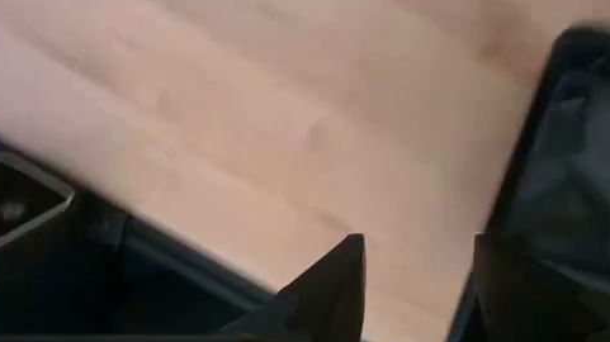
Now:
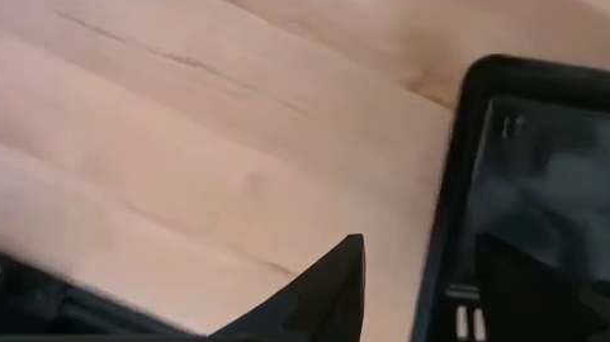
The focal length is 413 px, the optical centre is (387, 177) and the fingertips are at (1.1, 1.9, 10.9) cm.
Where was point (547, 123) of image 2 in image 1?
out of view
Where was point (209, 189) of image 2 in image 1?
[273, 139]
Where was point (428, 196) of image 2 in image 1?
[488, 167]
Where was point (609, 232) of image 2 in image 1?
out of view
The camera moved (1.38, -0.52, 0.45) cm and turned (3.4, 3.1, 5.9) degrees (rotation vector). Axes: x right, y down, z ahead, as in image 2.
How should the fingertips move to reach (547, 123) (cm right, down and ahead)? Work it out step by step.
Same point in image 1: out of view, so can't triangulate
Estimated depth ≈ 13.6 cm
Right of the camera = (x − centre x) × depth ÷ focal length = (547 − 387) × 13.6 ÷ 413 = 5.3 cm
Down from the camera = (y − centre y) × depth ÷ focal length = (123 − 177) × 13.6 ÷ 413 = -1.8 cm
Offset = (right, down, depth) − fingertips = (5.3, -1.8, 13.6) − (1.1, 1.9, 10.9) = (4.2, -3.7, 2.7) cm
Between the fingers? no
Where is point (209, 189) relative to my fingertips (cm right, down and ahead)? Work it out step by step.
Same point in image 1: (273, 139)
Lens distortion: small
Corrected for the turn = (273, 139) rotated by (-3.4, -3.1, -5.9) degrees = (247, 176)
Parallax in x = 247 − 209 = 38 px
Pixels from centre = 247 − 387 = -140 px
Depth = (focal length × move right − pixels from centre × move ahead) ÷ parallax = (413 × 1.38 − (-140) × 0.45) ÷ 38 = (569.94 − (-63)) ÷ 38 = 632.94 ÷ 38 = 16.7 cm
Right of the camera = (x − centre x) × depth ÷ focal length = (209 − 387) × 16.7 ÷ 413 = -7.2 cm
Down from the camera = (y − centre y) × depth ÷ focal length = (189 − 177) × 16.7 ÷ 413 = 0.5 cm
Offset = (right, down, depth) − fingertips = (-7.2, 0.5, 16.7) − (1.1, 1.9, 10.9) = (-8.3, -1.4, 5.8) cm
Between the fingers? no
